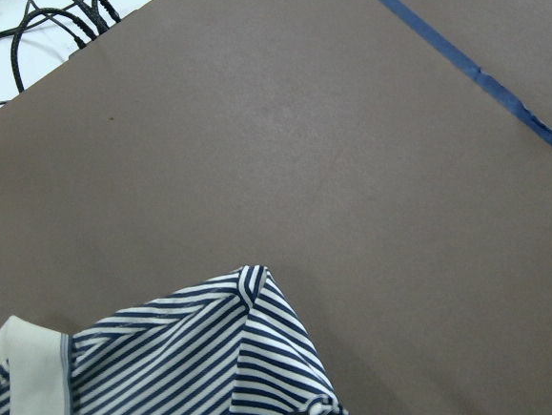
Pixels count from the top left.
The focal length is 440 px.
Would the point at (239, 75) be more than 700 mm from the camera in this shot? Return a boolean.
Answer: false
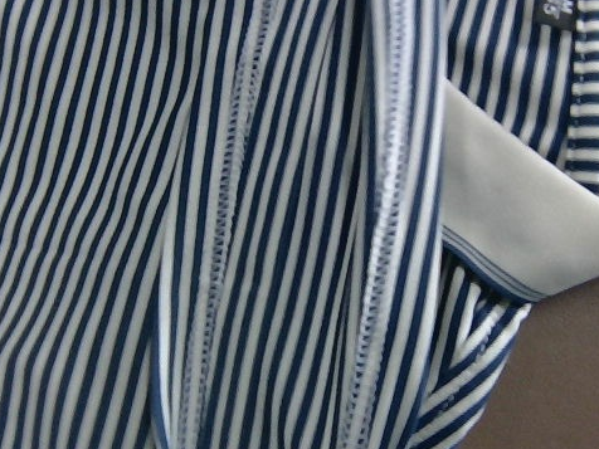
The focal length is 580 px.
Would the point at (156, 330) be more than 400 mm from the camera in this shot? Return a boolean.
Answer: false
